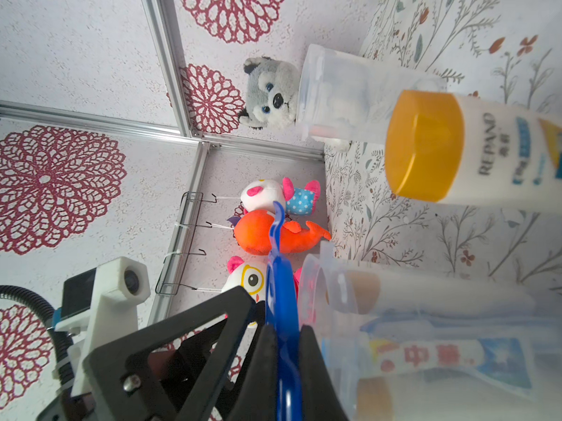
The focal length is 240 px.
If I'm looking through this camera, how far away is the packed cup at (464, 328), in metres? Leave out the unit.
0.115
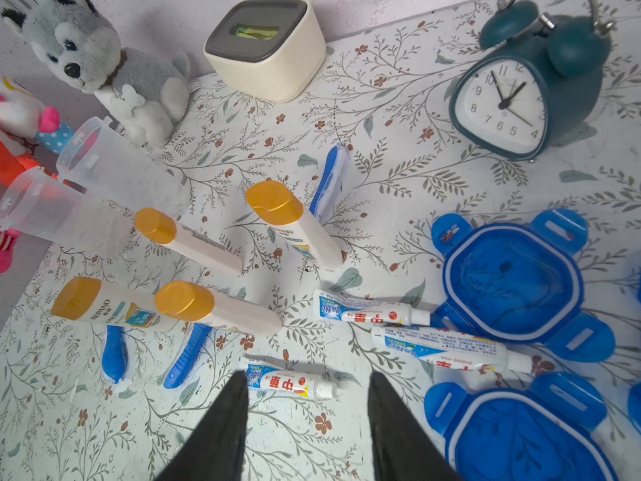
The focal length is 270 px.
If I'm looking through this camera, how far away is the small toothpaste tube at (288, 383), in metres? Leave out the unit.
0.233
